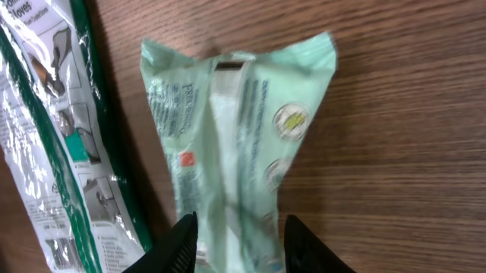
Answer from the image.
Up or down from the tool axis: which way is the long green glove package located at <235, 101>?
up
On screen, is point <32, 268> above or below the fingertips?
below
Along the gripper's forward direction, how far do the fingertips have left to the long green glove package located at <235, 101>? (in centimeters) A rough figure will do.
1 centimeter
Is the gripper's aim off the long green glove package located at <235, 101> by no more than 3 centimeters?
no
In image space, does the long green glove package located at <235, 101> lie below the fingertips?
no
